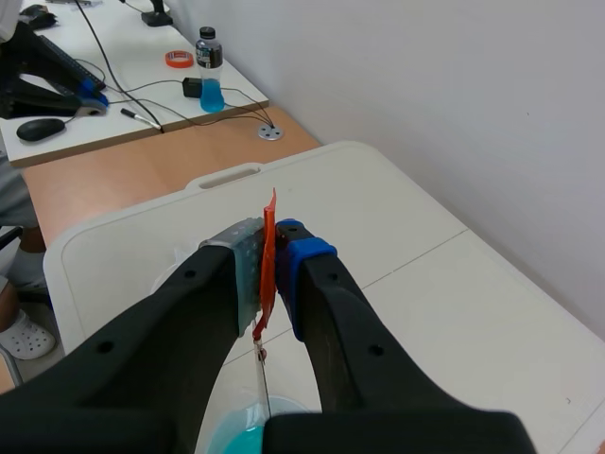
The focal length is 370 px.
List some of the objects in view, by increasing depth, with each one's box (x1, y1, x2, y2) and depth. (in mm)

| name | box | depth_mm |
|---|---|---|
| black computer mouse | [16, 118, 65, 142] | 897 |
| plastic bottle | [196, 26, 225, 113] | 947 |
| black power adapter | [182, 78, 202, 98] | 1089 |

